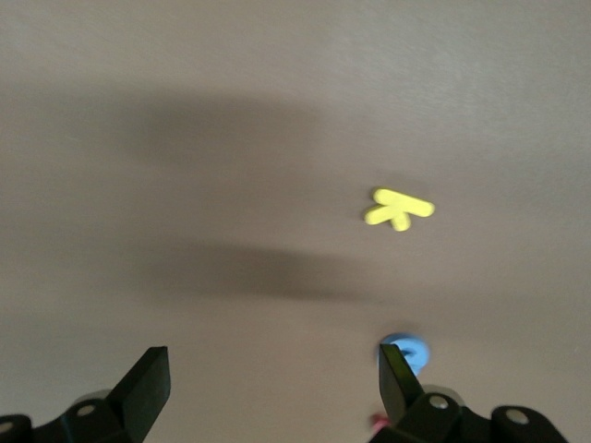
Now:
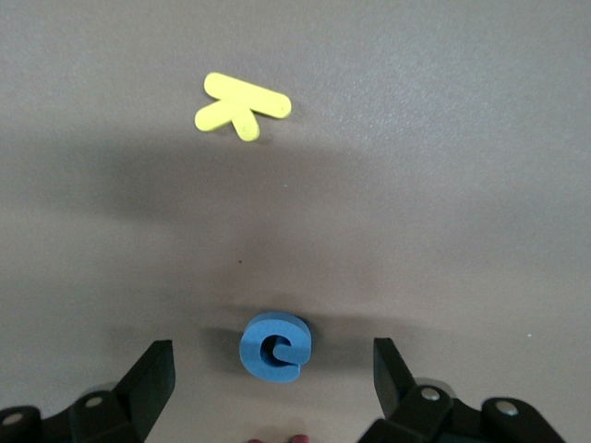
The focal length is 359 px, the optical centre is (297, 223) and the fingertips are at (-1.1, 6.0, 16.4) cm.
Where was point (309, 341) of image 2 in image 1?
[428, 353]
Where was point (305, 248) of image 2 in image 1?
[430, 296]
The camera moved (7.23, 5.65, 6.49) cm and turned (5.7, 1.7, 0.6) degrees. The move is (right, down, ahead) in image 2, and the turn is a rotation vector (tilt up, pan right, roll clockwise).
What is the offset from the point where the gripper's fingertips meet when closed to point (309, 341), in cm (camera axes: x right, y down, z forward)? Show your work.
Match in image 1: (428, 353)
Lens distortion: small
Corrected for the turn = (428, 353) rotated by (-5.7, -1.7, -0.6) degrees = (423, 392)
Shift in x = 423 − 309 = 114 px
Pixels from centre = 423 − 297 = 126 px
Depth = (focal length × move right − pixels from centre × move ahead) ÷ shift = (359 × 7.23 − 126 × 6.49) ÷ 114 = (2595.57 − 817.74) ÷ 114 = 1777.83 ÷ 114 = 15.6 cm
Right of the camera = (x − centre x) × depth ÷ focal length = (309 − 297) × 15.6 ÷ 359 = 0.5 cm
Down from the camera = (y − centre y) × depth ÷ focal length = (341 − 223) × 15.6 ÷ 359 = 5.1 cm
Offset = (right, down, depth) − fingertips = (0.5, 5.1, 15.6) − (-1.1, 6.0, 16.4) = (1.6, -0.9, -0.8) cm
If I closed now, would that point be between the fingertips? yes
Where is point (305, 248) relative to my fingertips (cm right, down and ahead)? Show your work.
Match in image 1: (430, 296)
Lens distortion: small
Corrected for the turn = (430, 296) rotated by (-5.7, -1.7, -0.6) degrees = (422, 332)
Shift in x = 422 − 305 = 117 px
Pixels from centre = 422 − 297 = 125 px
Depth = (focal length × move right − pixels from centre × move ahead) ÷ shift = (359 × 7.23 − 125 × 6.49) ÷ 117 = (2595.57 − 811.25) ÷ 117 = 1784.32 ÷ 117 = 15.3 cm
Right of the camera = (x − centre x) × depth ÷ focal length = (305 − 297) × 15.3 ÷ 359 = 0.3 cm
Down from the camera = (y − centre y) × depth ÷ focal length = (248 − 223) × 15.3 ÷ 359 = 1.1 cm
Offset = (right, down, depth) − fingertips = (0.3, 1.1, 15.3) − (-1.1, 6.0, 16.4) = (1.4, -4.9, -1.1) cm
If I closed now, would that point be between the fingertips? no
